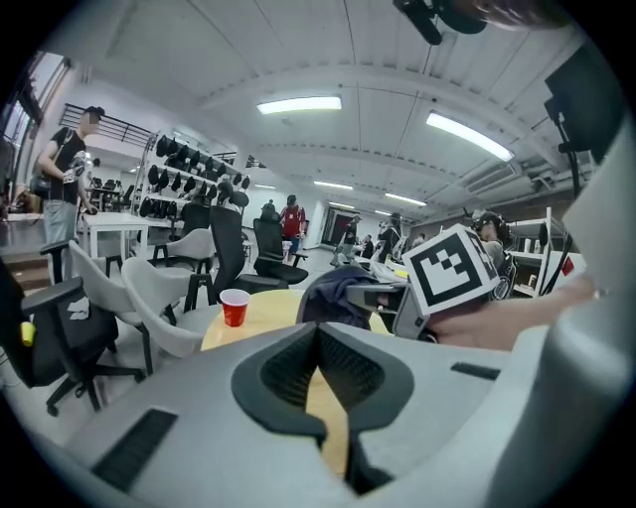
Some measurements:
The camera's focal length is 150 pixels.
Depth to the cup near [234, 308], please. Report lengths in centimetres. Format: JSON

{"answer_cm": 31}

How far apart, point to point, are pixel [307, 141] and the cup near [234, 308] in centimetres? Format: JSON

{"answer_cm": 369}

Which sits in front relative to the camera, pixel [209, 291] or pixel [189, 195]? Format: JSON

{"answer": "pixel [209, 291]"}

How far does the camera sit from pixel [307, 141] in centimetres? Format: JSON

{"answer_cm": 294}

